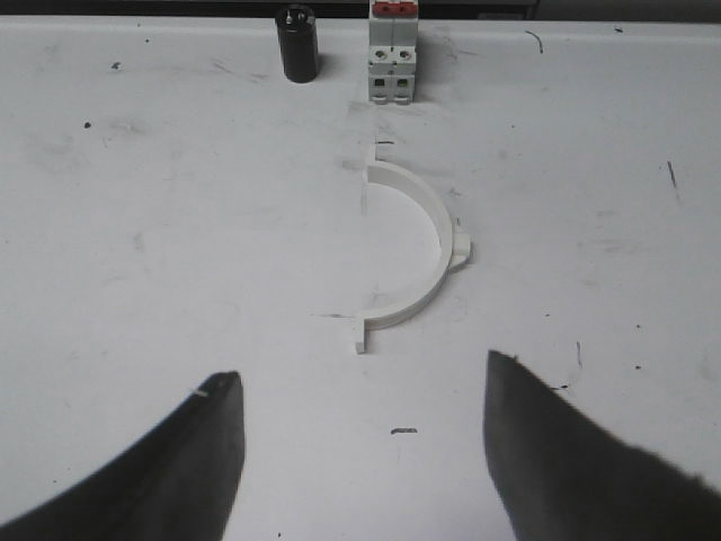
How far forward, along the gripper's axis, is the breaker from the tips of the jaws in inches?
The breaker lies ahead of the gripper tips, along the gripper axis, by 13 inches.
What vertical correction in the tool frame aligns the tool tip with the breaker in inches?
To line the gripper up with the breaker in its own frame, it must move 4 inches up.
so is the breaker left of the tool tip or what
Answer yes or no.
No.
